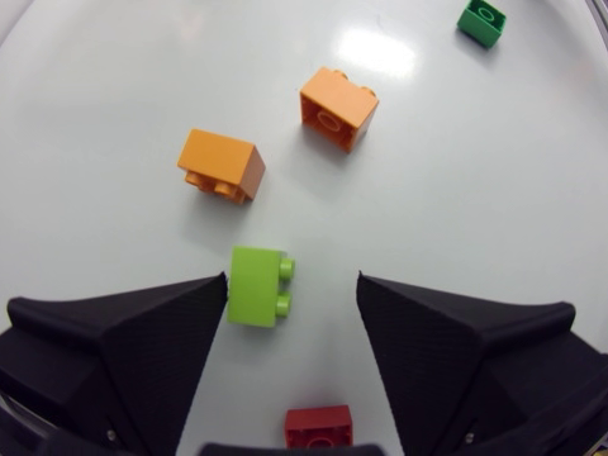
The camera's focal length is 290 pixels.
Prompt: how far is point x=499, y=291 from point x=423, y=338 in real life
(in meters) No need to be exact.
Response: about 0.11 metres

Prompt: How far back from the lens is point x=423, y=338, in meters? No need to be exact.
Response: about 0.06 metres

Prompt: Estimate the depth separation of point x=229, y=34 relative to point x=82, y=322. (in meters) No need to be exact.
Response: about 0.12 metres

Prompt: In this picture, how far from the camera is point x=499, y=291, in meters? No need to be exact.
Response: about 0.14 metres

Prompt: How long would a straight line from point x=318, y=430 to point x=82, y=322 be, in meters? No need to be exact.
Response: about 0.12 metres

